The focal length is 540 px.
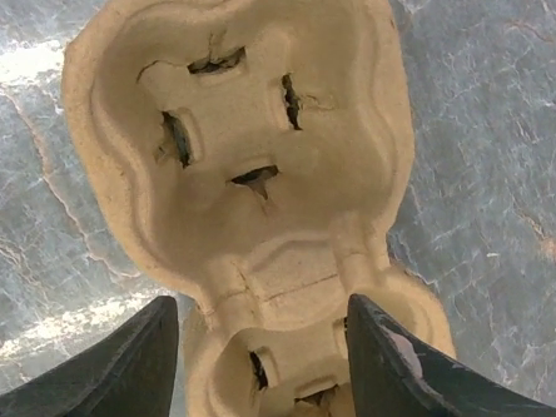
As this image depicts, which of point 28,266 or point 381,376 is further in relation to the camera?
point 28,266

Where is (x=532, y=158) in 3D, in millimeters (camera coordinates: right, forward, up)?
(136, 293, 26)

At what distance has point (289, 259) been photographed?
18.6cm

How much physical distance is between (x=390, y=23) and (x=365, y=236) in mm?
71

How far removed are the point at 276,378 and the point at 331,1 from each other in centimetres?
15.8

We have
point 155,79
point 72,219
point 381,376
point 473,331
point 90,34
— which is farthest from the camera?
point 473,331

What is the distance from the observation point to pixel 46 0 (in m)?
0.226

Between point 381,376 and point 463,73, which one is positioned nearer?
point 381,376

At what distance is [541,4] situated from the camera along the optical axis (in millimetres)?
275

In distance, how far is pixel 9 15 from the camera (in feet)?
0.736

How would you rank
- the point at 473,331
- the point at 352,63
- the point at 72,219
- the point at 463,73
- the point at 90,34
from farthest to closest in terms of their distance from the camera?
the point at 473,331 → the point at 463,73 → the point at 72,219 → the point at 352,63 → the point at 90,34

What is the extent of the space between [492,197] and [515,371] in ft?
0.368

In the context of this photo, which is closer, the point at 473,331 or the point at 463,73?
the point at 463,73

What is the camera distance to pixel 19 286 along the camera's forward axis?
248 millimetres

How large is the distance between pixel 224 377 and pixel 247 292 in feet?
0.125

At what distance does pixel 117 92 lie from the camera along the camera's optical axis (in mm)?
172

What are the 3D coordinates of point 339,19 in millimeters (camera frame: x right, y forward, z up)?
(20, 176, 60)

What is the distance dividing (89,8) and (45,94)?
0.134ft

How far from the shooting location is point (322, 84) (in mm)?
194

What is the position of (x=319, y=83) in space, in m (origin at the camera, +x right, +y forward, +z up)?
(0.015, 0.195, 0.044)

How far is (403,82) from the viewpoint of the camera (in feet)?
0.583

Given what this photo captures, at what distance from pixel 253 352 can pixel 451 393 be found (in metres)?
0.166

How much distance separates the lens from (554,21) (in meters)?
0.278
